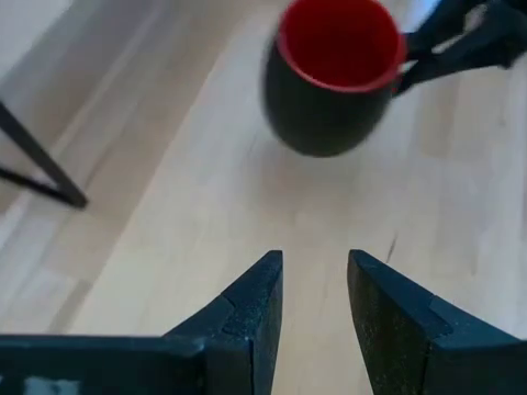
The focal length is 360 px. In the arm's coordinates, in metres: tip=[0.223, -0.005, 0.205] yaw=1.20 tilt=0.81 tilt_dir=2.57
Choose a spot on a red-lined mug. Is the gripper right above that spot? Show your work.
Red-lined mug: at (335, 76)
Spot straight below the gripper: (242, 328)
Gap right in the image: about 0.056 m
Gap up in the image: about 0.185 m
Image right, in the arm's axes = (cos(yaw), sin(yaw)) = (cos(1.20), sin(1.20)) = (0.362, 0.932)
Image up, in the arm's axes = (-sin(yaw), cos(yaw)) = (-0.932, 0.362)
Move = gap right * image right + gap up * image up = 0.056 * (0.362, 0.932) + 0.185 * (-0.932, 0.362) = (-0.152, 0.119) m
Target = tip + move = (0.223, -0.005) + (-0.152, 0.119) = (0.071, 0.114) m
Distance to move = sqrt((-0.152)^2 + 0.119^2) = 0.193 m
Lined up (within 0.02 m)? 0.193 >= 0.02, so no
